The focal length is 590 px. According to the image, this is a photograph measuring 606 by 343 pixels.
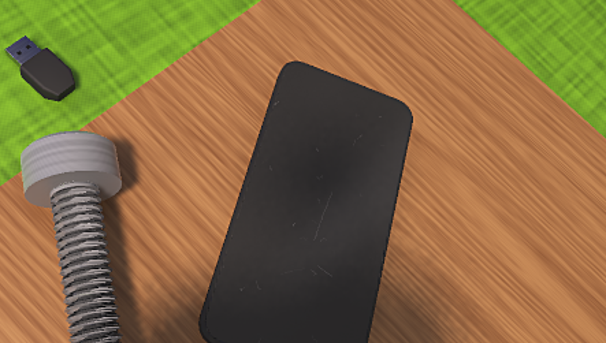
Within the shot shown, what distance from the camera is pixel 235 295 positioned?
241 mm

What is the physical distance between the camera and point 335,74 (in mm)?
315

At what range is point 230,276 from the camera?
24.3 cm

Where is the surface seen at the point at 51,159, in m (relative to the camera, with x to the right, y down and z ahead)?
(-0.093, -0.005, 0.209)

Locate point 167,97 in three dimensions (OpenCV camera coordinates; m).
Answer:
(-0.065, -0.035, 0.277)

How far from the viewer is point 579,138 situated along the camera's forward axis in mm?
350

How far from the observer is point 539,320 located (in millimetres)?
293

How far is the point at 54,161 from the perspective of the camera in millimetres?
209

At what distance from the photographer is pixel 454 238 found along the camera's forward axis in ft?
0.974

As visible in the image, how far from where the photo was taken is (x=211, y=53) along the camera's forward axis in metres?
0.295

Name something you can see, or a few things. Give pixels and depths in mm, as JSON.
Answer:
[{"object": "bolt", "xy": [88, 287], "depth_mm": 203}, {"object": "plug", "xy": [41, 70], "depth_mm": 253}, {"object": "phone", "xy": [311, 228], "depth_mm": 265}]
